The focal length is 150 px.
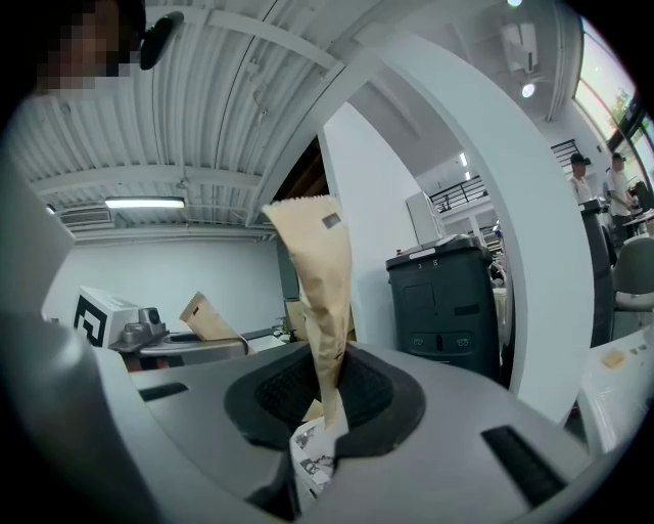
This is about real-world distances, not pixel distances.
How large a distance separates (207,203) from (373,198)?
264.8 cm

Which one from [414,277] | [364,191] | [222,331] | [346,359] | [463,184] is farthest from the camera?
[463,184]

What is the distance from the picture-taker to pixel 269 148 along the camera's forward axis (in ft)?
5.03

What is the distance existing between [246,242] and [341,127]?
9.242ft

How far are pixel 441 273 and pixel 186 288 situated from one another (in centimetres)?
351.2

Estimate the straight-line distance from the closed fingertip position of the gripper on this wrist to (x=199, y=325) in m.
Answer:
0.13

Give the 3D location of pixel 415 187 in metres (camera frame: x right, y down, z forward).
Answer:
(1.727, -1.505, 2.649)

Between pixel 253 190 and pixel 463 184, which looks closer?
pixel 253 190

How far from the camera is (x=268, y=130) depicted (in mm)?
1288

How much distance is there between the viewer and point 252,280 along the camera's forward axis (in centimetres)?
302.9

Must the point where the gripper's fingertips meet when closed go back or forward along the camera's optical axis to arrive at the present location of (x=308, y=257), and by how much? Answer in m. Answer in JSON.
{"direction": "back", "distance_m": 0.043}

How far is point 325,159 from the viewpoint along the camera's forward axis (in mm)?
1153

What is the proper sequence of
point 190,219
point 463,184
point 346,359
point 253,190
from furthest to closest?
point 463,184, point 190,219, point 253,190, point 346,359

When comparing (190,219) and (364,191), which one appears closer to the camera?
(364,191)

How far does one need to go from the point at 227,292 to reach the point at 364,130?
3648 mm

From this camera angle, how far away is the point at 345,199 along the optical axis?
42.43 inches

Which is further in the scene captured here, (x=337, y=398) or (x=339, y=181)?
(x=339, y=181)

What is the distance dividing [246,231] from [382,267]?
2814mm

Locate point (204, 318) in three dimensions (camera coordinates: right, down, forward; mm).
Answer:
(-129, 57, 131)

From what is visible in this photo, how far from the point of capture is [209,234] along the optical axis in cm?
250.5

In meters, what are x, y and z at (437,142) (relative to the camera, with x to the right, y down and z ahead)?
(3.389, -3.742, 3.443)

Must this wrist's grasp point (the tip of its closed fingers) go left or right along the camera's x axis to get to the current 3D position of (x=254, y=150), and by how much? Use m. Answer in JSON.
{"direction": "left", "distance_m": 0.874}

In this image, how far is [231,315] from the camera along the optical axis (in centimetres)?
259.9

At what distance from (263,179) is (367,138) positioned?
5.055 ft

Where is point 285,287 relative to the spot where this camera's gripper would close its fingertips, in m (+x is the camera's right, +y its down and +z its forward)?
(-0.540, 0.247, 1.818)

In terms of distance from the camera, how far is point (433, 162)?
404.9 cm

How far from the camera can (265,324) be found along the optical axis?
9.662 feet
